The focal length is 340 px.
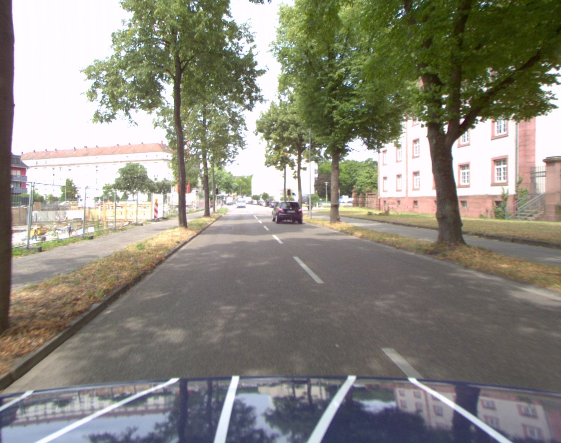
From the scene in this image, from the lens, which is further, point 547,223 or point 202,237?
point 547,223

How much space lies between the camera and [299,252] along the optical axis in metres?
11.2

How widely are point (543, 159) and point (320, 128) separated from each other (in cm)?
1405

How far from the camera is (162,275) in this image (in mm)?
7682

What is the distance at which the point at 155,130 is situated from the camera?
2549cm

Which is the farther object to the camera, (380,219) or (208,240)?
(380,219)

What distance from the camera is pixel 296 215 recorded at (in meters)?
22.5

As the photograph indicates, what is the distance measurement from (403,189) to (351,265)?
3330 centimetres

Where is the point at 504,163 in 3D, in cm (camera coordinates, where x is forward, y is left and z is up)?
(2582, -1514, 407)

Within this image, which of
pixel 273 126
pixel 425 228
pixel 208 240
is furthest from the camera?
pixel 273 126

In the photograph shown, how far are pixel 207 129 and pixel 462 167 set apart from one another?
2108 centimetres

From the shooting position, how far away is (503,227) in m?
17.2

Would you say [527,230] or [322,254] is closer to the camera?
[322,254]

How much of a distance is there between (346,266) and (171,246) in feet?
19.2

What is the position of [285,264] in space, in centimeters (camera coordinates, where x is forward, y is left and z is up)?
(910, -4, -111)

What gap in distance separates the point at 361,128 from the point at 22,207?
2523 inches

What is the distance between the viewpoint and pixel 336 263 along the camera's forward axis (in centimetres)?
946

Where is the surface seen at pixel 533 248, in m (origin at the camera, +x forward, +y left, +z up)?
(11.90, -7.72, -0.79)

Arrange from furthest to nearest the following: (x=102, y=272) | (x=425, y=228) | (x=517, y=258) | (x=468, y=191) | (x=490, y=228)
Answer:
(x=468, y=191), (x=425, y=228), (x=490, y=228), (x=517, y=258), (x=102, y=272)

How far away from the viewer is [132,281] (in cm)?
663

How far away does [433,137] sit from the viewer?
34.1ft

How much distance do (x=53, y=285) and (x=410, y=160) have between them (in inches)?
1480

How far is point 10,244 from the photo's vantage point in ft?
108
